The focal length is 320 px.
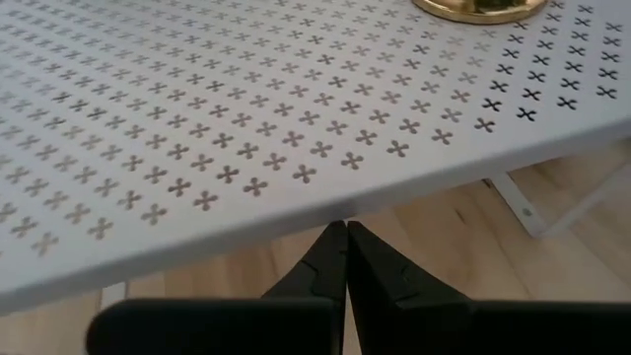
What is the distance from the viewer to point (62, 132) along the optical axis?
0.387 feet

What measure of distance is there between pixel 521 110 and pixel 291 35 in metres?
0.100

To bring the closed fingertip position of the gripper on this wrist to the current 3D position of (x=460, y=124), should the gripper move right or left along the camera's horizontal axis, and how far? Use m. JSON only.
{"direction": "right", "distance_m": 0.040}

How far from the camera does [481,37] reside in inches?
5.44

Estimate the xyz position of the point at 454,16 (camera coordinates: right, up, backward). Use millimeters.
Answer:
(63, 74, -145)

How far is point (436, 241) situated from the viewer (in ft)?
0.764

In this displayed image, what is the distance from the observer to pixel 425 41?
139 mm

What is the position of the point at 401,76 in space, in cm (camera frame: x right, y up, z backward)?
(3.4, 4.0, -12.7)

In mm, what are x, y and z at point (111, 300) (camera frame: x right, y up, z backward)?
(-143, -86, -223)

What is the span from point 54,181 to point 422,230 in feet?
0.711

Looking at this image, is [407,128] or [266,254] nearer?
[407,128]

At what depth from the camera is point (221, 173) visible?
0.105m

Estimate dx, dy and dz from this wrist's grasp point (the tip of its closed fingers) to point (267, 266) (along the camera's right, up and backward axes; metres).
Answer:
(-0.045, -0.046, -0.123)

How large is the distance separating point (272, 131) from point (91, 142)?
66 millimetres

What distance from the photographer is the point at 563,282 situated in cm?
21.0

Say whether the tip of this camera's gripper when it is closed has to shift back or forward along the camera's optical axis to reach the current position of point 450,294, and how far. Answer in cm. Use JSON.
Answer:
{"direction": "back", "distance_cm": 5.0}

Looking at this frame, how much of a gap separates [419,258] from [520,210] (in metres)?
0.089

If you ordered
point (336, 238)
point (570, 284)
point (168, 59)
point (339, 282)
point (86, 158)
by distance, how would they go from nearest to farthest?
point (339, 282)
point (336, 238)
point (86, 158)
point (168, 59)
point (570, 284)

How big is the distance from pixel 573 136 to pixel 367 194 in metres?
0.075

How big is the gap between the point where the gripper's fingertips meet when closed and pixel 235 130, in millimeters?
53

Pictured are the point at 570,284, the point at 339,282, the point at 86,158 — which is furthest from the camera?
the point at 570,284

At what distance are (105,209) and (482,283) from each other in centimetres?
22.0

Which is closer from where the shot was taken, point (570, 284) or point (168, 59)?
point (168, 59)

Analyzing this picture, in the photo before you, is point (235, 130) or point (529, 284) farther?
point (529, 284)

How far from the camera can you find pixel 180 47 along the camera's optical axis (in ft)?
0.474

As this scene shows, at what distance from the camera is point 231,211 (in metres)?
0.098

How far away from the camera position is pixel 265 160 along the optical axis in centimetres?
10.7
